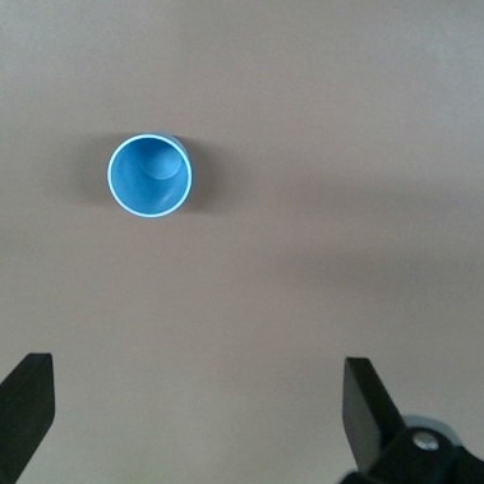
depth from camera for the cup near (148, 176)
0.555 m
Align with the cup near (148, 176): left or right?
left
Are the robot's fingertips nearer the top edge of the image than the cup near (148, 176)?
no
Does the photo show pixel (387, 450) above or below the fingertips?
below
